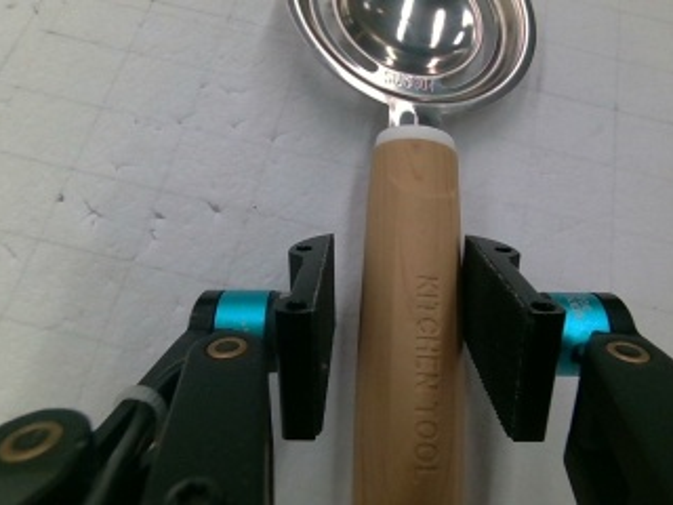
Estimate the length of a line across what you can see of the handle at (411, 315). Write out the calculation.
Real span ≈ 1.8 cm
Edges: (362, 315), (457, 315)
Span in pixels = 457 - 362 = 95 px
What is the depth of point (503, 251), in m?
0.090
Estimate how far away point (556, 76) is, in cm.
14.0
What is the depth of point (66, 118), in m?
0.123
